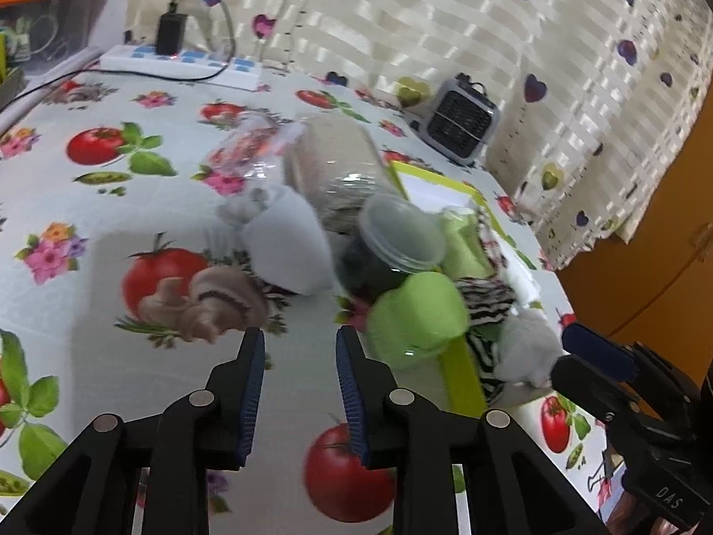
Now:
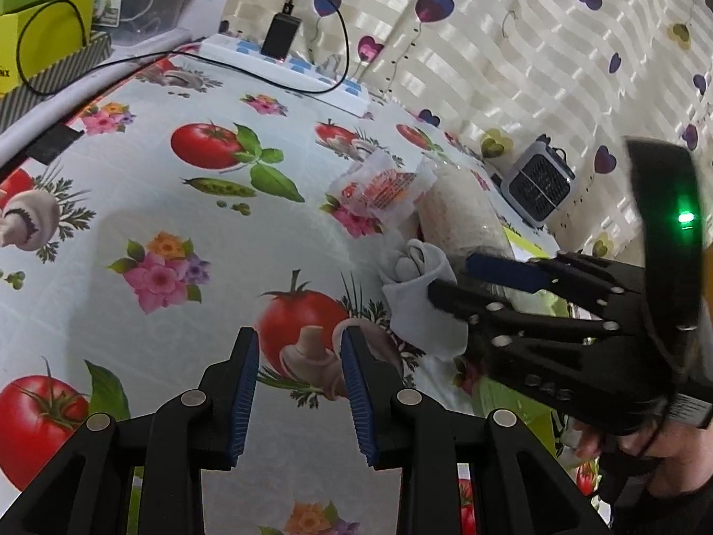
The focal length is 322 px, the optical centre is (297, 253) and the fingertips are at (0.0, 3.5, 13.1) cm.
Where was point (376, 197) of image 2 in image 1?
[241, 157]
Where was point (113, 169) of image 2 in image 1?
[21, 182]
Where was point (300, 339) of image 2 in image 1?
[158, 290]
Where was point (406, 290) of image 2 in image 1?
[252, 230]
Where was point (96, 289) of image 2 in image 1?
[6, 275]
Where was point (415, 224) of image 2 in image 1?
[288, 175]
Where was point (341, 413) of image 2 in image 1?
[199, 353]
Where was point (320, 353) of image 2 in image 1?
[178, 300]
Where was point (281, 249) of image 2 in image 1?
[150, 218]
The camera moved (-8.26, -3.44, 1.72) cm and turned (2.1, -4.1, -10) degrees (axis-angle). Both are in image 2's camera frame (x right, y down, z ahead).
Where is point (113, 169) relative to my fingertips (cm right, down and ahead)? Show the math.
In image 1: (21, 182)
Lens distortion: too large to triangulate
Depth by eye ≈ 21.1 cm
Right of the camera ≈ -14.0 cm
Down from the camera ≈ -6.4 cm
From the fingertips = (right, down, depth) − fingertips = (-14.0, -6.4, 21.1) − (0.0, 3.5, 13.1) = (-14.0, -9.9, 8.0) cm
Would closing now pinch that exact spot? no
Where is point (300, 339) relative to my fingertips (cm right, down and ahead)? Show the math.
In image 1: (158, 290)
Lens distortion: too large to triangulate
Depth by eye ≈ 18.8 cm
Right of the camera ≈ 0.2 cm
Down from the camera ≈ 5.2 cm
From the fingertips = (right, down, depth) − fingertips = (0.2, 5.2, 18.8) − (0.0, 3.5, 13.1) = (0.2, 1.7, 5.7) cm
Would closing now pinch that exact spot? no
